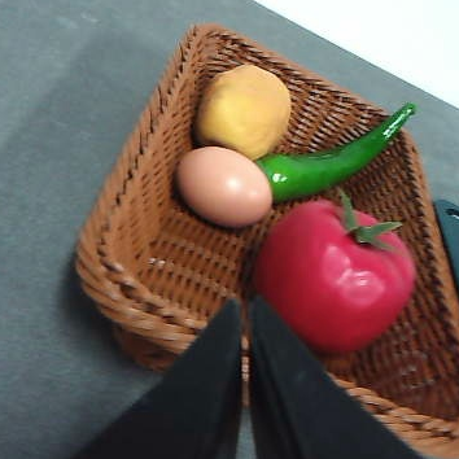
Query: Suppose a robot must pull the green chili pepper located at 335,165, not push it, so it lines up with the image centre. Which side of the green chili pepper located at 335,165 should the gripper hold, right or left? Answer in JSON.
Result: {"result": "left"}
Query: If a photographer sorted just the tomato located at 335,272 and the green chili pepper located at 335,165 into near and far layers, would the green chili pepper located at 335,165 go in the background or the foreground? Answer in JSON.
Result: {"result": "the background"}
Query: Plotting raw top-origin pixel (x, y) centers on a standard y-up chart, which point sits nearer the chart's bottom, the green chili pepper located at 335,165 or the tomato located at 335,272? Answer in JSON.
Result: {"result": "the green chili pepper"}
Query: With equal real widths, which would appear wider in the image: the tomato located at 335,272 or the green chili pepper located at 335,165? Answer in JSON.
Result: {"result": "the tomato"}
